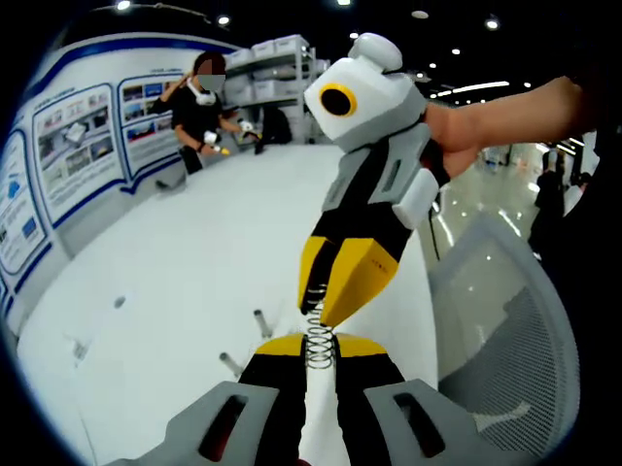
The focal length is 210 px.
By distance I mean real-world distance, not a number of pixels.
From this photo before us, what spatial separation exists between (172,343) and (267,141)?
7.765 ft

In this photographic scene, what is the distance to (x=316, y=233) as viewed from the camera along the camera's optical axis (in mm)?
138

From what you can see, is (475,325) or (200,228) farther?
(200,228)

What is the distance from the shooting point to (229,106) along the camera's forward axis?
206.0 cm

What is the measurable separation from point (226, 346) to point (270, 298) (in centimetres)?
10.8

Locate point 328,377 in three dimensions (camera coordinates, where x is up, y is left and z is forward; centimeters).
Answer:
(-17.2, -1.8, 21.3)

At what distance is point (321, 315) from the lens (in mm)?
100

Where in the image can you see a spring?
(317,328)

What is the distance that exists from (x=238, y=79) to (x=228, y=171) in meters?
2.43

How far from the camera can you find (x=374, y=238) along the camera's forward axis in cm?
9.6

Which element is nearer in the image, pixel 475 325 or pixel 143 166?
pixel 475 325

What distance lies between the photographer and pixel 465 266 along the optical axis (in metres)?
0.28

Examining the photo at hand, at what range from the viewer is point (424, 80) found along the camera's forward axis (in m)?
3.53

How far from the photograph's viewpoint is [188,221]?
559 mm

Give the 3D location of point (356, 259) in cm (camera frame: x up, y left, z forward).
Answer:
(-1.0, -2.0, 9.5)

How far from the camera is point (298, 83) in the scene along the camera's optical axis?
1.65 metres

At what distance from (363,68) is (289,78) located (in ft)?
11.13

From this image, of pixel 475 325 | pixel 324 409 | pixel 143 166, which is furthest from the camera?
pixel 143 166
